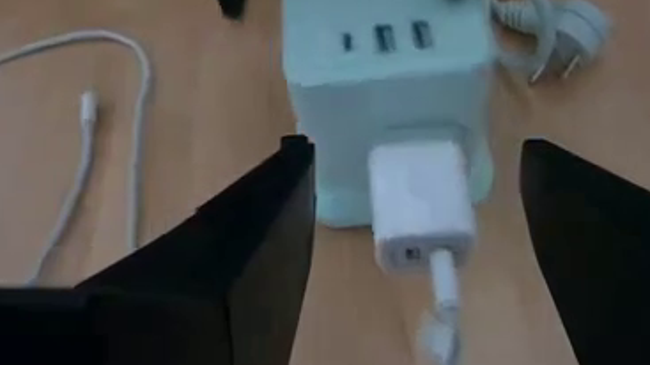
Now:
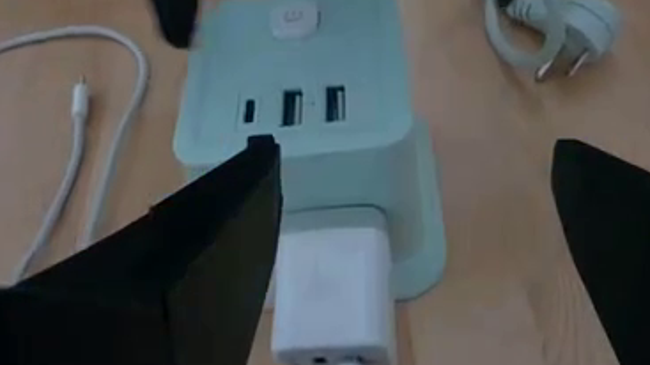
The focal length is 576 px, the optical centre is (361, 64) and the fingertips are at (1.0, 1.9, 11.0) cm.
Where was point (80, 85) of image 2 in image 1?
[89, 93]
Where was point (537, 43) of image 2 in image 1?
[529, 48]
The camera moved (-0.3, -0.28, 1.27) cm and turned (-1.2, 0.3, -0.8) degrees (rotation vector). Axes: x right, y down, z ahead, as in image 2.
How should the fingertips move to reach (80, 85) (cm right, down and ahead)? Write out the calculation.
Match in image 1: (89, 93)
Lens distortion: small
With the camera's turn undone = (89, 93) rotated by (1.2, -0.3, 0.8) degrees = (85, 77)
Parallax in y = 77 − 85 = -8 px, too small to triangulate
Depth ≈ 29.5 cm
Right of the camera = (x − centre x) × depth ÷ focal length = (80 − 361) × 29.5 ÷ 576 = -14.4 cm
Down from the camera = (y − centre y) × depth ÷ focal length = (85 − 64) × 29.5 ÷ 576 = 1.1 cm
Offset = (right, down, depth) − fingertips = (-14.4, 1.1, 29.5) − (1.0, 1.9, 11.0) = (-15.4, -0.8, 18.5) cm
Between the fingers? no
